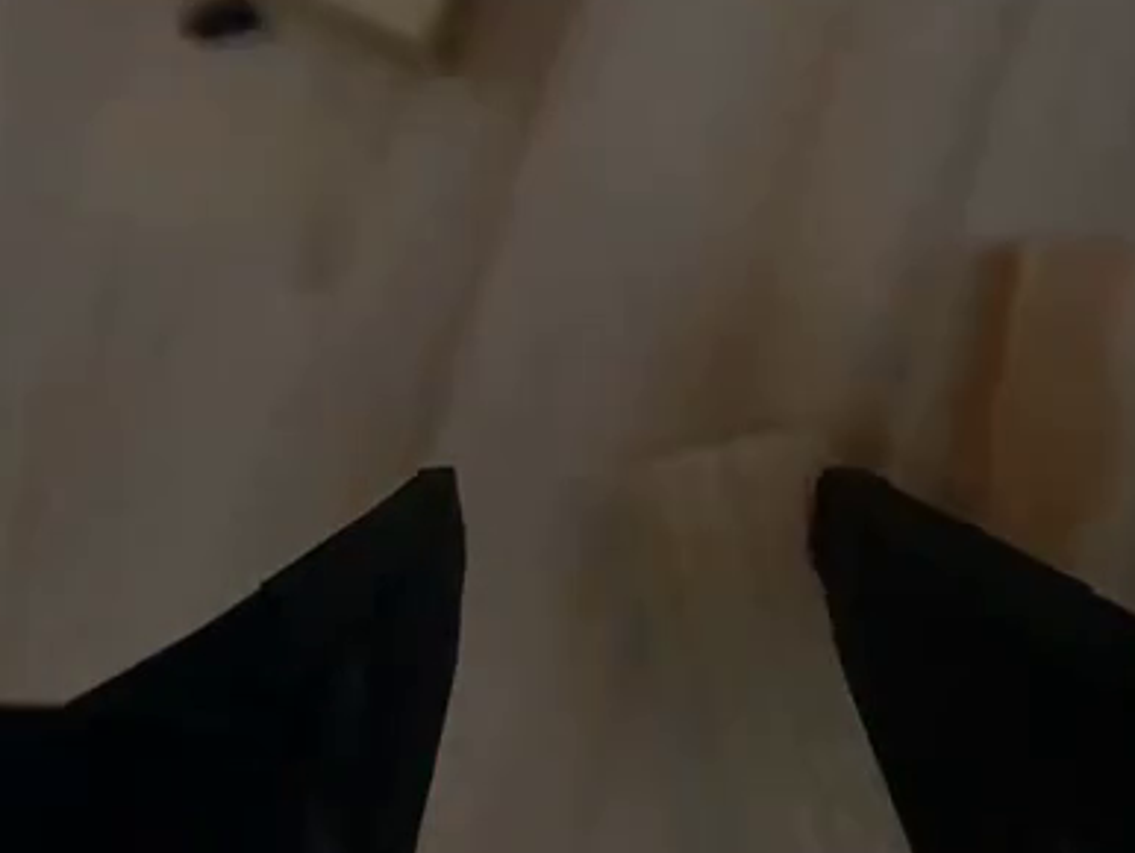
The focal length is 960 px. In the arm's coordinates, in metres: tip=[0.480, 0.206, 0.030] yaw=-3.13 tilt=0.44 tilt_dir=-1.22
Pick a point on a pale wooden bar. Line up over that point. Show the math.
Pale wooden bar: at (736, 525)
Going straight down, the gripper lands at: (661, 509)
Error right in the picture ≈ 0.009 m
Error up in the picture ≈ -0.002 m
Picture right, in the arm's axes = (cos(yaw), sin(yaw)) = (cos(-3.13), sin(-3.13)) = (-1.000, -0.012)
Picture up, in the arm's axes = (-sin(yaw), cos(yaw)) = (0.012, -1.000)
Move = error right * picture right + error up * picture up = 0.009 * (-1.000, -0.012) + (-0.002) * (0.012, -1.000) = (-0.009, 0.002) m
Target = tip + move = (0.480, 0.206) + (-0.009, 0.002) = (0.471, 0.208) m
Distance to move = sqrt((-0.009)^2 + 0.002^2) = 0.009 m
Lined up to begin with (within 0.02 m)? 0.009 < 0.02, so yes
